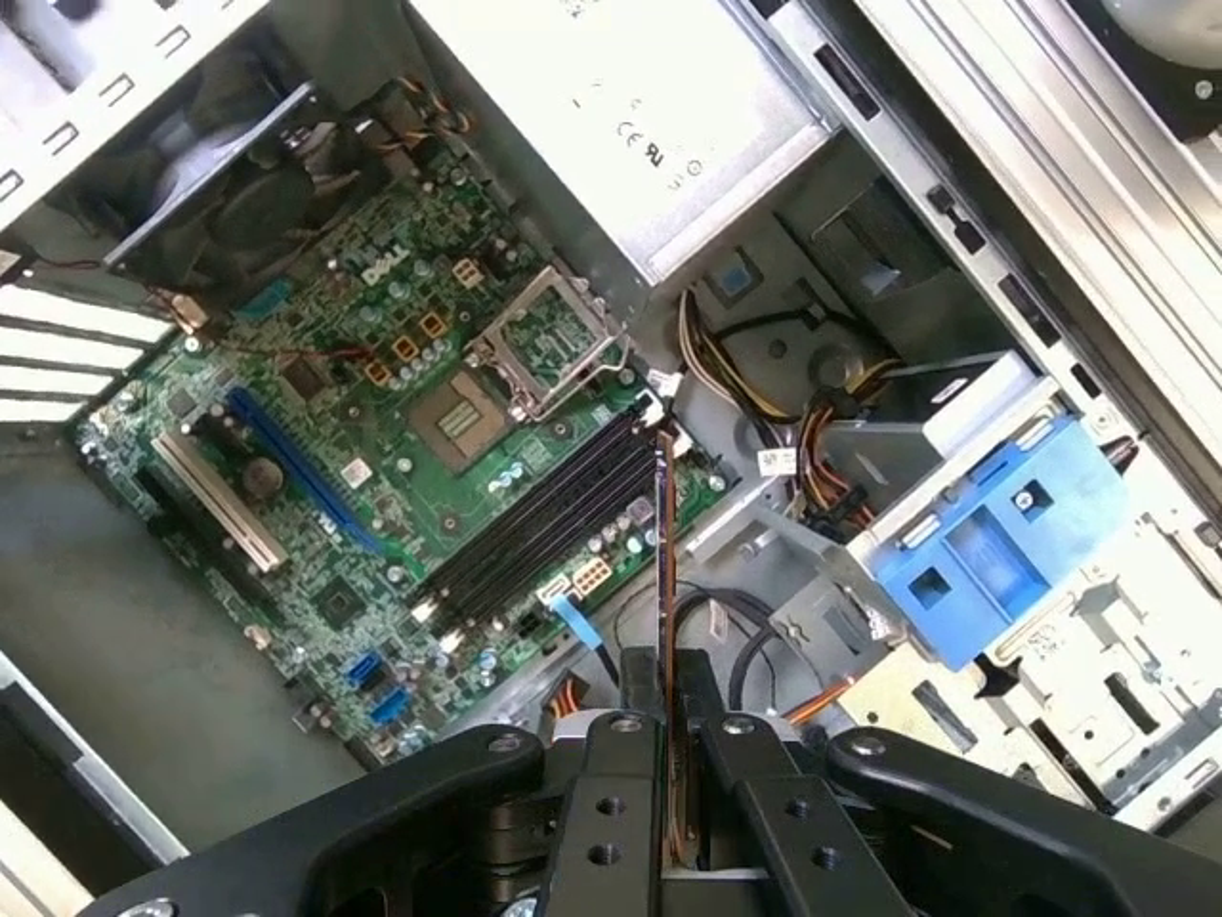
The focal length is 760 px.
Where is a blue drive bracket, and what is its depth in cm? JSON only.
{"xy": [986, 545], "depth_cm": 24.6}
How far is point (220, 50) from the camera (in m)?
0.225
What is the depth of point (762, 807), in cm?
9.0
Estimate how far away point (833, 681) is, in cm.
35.5
